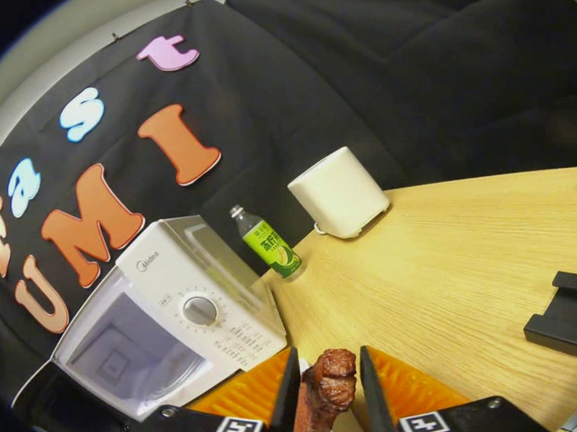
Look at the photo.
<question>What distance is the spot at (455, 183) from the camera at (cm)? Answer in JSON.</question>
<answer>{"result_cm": 38.1}</answer>
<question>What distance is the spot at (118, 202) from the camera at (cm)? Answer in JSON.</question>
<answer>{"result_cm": 73.8}</answer>
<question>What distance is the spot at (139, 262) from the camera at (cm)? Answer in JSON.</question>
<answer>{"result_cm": 26.5}</answer>
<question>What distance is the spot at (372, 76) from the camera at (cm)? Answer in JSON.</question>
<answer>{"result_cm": 72.8}</answer>
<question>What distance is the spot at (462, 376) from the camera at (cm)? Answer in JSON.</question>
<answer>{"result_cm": 11.9}</answer>
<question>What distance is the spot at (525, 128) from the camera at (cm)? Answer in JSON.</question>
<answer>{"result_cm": 44.5}</answer>
